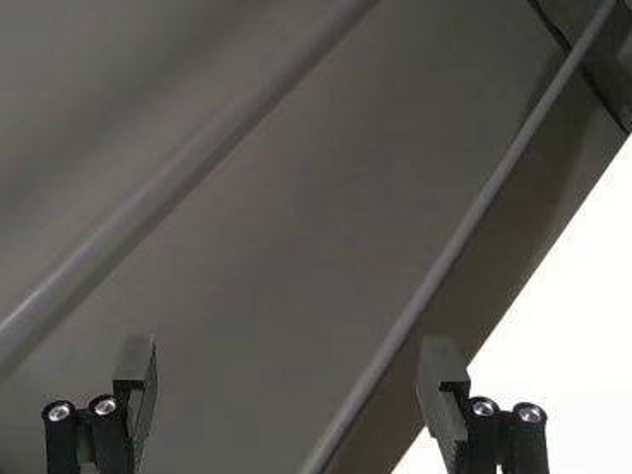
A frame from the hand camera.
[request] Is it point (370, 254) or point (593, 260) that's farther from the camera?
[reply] point (370, 254)
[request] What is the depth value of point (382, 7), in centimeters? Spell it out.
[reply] one hundred twenty centimetres
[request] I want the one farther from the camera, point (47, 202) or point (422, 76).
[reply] point (422, 76)
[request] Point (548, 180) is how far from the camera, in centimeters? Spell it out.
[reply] one hundred forty-four centimetres
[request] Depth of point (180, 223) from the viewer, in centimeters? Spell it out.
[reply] ninety-two centimetres
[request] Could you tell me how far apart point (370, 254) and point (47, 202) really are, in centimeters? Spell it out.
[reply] fifty-three centimetres
